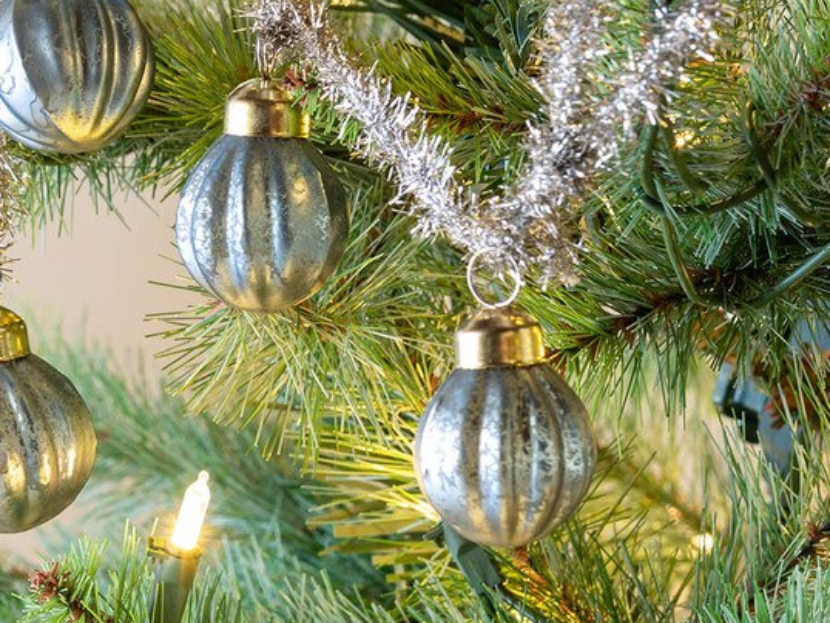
For this image, determine the depth of pixel column 517, row 586.
A) 20.1 inches B) 9.7 inches C) 14.0 inches D) 29.0 inches
Answer:
D
Measure the mercury glass bauble at pixel column 505, row 435 to pixel column 678, row 40, straight line.
A) 1.5 inches B) 2.3 inches C) 3.5 inches D) 5.4 inches
Answer:
C
Please tell me whether pixel column 605, row 230 or pixel column 678, row 40 is farther from the camera.
A) pixel column 605, row 230 B) pixel column 678, row 40
Answer:
A
